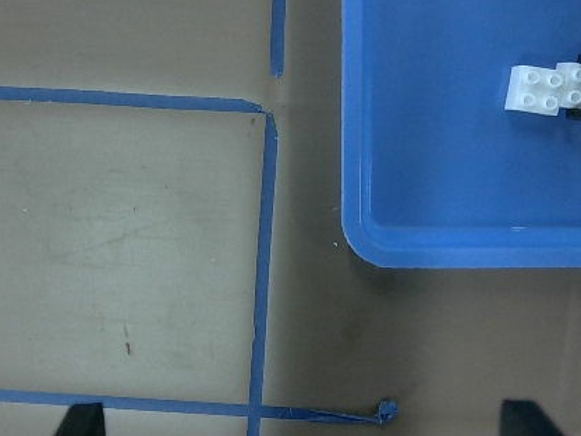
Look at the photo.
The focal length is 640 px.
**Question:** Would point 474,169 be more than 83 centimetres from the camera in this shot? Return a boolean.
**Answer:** False

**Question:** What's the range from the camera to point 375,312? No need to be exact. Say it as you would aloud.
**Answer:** Fifty-one centimetres

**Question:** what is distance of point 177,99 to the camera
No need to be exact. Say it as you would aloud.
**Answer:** Forty-eight centimetres

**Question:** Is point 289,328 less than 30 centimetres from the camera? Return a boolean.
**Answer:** False

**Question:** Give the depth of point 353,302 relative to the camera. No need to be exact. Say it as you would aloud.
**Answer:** Fifty-one centimetres

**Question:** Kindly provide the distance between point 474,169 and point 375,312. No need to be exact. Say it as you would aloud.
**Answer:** Thirteen centimetres

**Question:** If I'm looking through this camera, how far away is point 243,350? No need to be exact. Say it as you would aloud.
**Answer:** Fifty-one centimetres

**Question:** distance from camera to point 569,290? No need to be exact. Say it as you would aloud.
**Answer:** Fifty-one centimetres

